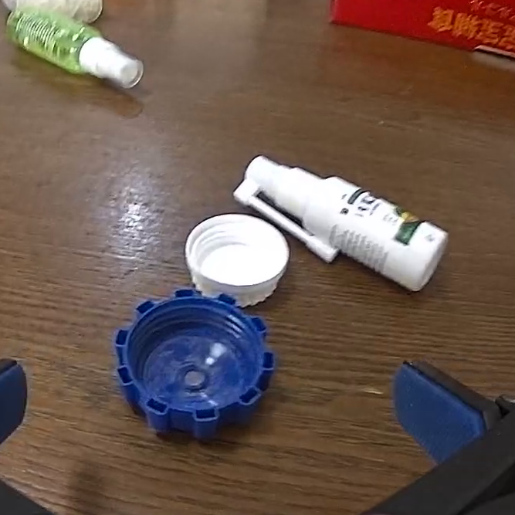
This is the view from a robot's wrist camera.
<question>After exchanging the positions of the blue ridged cap located at [191, 363] and the green spray bottle located at [68, 45], would the camera see the green spray bottle located at [68, 45] as the more distant of the two?</question>
<answer>No</answer>
<question>In a left-right flipped copy of this picture, which side would the green spray bottle located at [68, 45] be on relative to the white cap located at [237, 258], right or left?</question>
<answer>Right</answer>
<question>Suppose the white spray bottle located at [342, 220] is pushed on its right side, camera view. Does it slide toward the green spray bottle located at [68, 45]?</question>
<answer>Yes</answer>
<question>Laying a cloth over one half of the frame, left or right, which half leaves the white spray bottle located at [342, 220] covered?</question>
<answer>Right</answer>
